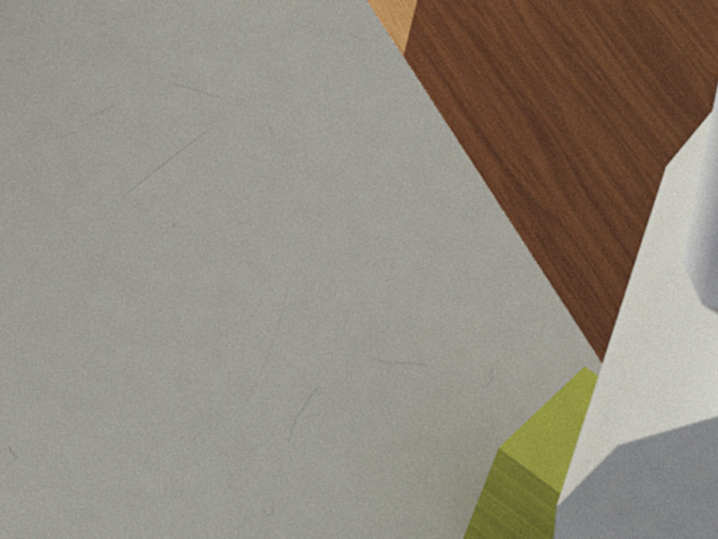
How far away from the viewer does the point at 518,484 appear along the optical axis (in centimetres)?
46.5

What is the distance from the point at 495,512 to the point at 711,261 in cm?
23.0

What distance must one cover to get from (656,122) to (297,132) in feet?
1.591

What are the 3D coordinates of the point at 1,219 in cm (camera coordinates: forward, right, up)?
(55.9, -13.1, 1.8)

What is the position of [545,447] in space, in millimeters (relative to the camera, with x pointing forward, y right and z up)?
(466, 56, -54)

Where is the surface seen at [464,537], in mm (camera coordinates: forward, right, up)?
(496, 34, -86)

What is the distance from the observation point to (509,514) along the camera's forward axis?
0.475 m

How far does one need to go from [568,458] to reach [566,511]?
7.79 inches

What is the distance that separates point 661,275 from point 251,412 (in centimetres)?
25.0

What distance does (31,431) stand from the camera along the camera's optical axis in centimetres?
49.5

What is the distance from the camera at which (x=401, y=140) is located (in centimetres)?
63.0

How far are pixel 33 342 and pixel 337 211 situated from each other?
0.134 meters

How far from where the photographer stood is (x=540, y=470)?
0.459 metres

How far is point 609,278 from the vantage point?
1135 millimetres

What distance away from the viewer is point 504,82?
4.031ft

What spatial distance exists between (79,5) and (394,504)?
27.8 centimetres

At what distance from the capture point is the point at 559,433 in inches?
18.53

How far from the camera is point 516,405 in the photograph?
1.773ft
